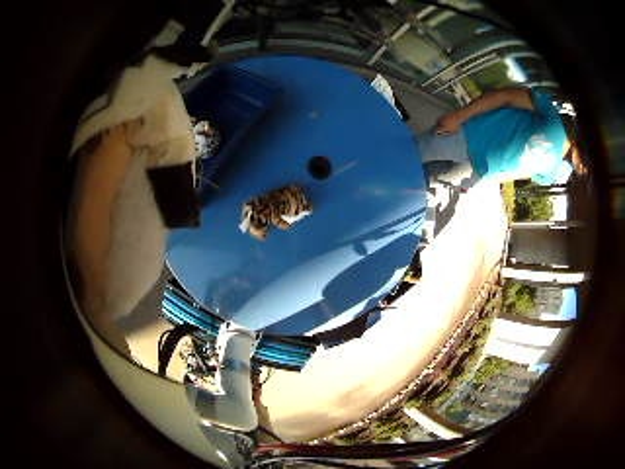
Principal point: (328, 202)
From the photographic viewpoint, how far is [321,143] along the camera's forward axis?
0.43 meters

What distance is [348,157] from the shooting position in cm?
46.1

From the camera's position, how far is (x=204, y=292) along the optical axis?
0.30m

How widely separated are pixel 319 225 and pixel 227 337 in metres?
0.49

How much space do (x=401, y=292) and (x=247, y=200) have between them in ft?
4.58

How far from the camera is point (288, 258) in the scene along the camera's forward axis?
0.39 metres

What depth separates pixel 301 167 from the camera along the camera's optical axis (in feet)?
1.33

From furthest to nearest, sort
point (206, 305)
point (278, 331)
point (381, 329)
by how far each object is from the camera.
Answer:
point (381, 329), point (278, 331), point (206, 305)

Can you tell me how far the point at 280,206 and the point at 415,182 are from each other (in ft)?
1.90

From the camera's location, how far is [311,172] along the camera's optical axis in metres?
0.41

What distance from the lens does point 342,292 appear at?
451 millimetres

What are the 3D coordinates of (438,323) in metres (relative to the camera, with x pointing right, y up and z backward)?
(2.331, -2.191, -2.106)

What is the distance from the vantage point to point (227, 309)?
0.32m

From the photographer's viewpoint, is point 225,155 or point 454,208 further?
point 454,208

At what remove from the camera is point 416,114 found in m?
1.68

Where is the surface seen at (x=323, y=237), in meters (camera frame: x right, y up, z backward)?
(-0.009, -0.058, -0.428)

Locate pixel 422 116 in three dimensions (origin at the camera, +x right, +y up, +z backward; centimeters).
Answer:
(151.4, 159.1, -173.6)

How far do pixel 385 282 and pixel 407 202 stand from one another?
1.093ft

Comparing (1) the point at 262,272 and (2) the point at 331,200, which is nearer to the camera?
(1) the point at 262,272

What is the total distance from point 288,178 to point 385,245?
1.327 ft

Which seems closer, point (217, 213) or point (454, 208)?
point (217, 213)

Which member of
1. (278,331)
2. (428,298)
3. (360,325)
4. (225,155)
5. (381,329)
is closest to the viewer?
(225,155)

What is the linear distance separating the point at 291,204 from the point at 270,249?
14.4cm
